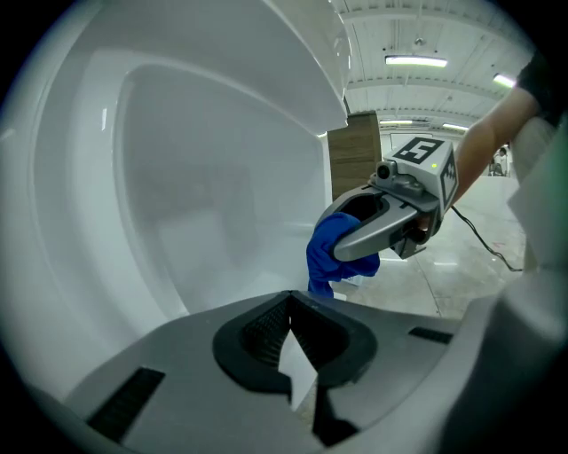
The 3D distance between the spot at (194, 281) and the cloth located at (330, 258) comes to 22.4 centimeters.
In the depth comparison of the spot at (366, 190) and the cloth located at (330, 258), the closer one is the cloth located at (330, 258).
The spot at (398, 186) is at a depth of 13.0 centimeters.
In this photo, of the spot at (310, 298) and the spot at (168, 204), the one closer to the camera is the spot at (310, 298).
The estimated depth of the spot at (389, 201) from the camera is 13.2 centimeters.
